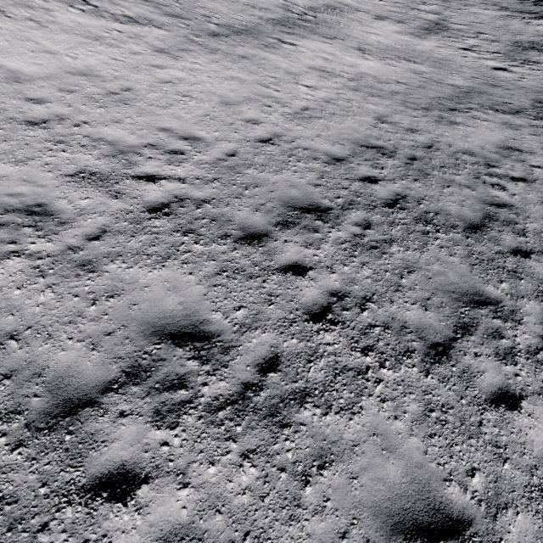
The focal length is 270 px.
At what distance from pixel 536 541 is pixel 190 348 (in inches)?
204

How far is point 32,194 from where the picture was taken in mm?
5531

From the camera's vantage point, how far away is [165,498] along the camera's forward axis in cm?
318

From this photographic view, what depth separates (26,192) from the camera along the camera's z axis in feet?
18.2

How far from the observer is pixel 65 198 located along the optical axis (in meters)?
5.63

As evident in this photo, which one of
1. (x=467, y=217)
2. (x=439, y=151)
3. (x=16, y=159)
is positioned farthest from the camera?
(x=439, y=151)

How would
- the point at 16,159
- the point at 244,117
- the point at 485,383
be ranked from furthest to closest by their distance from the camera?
the point at 244,117
the point at 16,159
the point at 485,383

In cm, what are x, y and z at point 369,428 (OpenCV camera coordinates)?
(142, 227, 394)

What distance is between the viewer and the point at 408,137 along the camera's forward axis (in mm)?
9586

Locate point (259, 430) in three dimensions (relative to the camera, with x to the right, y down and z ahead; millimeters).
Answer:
(-169, 2180, 3721)

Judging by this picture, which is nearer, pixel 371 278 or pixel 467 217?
pixel 371 278

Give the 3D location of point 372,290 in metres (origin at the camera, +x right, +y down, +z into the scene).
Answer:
(2.00, 0.38, 5.41)

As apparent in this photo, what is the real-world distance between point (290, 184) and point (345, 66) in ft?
31.8

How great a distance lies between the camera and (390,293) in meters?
5.43

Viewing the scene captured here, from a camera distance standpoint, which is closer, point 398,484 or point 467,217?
point 398,484

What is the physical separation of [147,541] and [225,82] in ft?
38.8

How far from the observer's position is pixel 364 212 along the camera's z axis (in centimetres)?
683

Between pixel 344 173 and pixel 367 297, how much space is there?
4108mm

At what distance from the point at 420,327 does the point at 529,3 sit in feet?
162

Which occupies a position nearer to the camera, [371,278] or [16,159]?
[371,278]

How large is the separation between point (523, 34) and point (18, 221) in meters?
35.8

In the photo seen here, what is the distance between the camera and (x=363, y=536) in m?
3.23

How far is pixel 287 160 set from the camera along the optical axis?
7.71 metres
